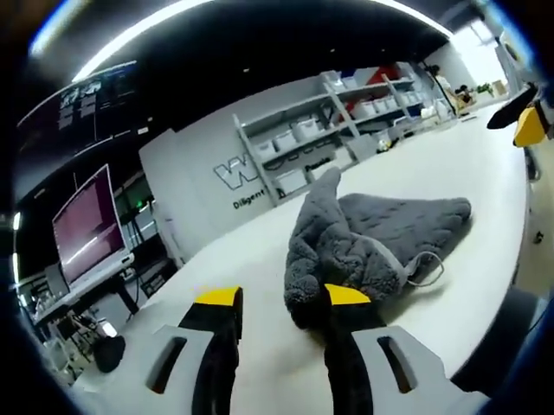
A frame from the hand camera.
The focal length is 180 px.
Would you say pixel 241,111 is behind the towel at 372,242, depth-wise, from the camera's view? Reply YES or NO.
YES

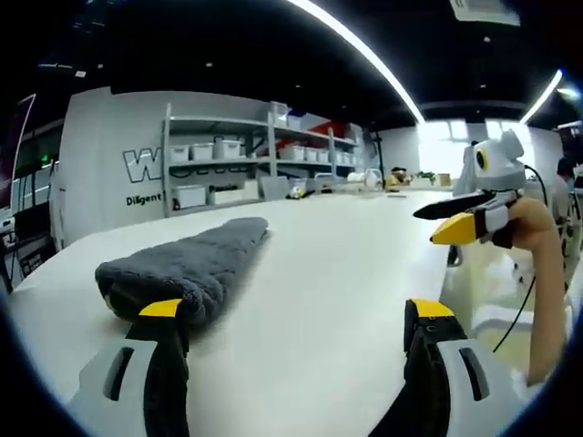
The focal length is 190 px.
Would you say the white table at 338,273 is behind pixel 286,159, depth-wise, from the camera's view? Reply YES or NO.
NO

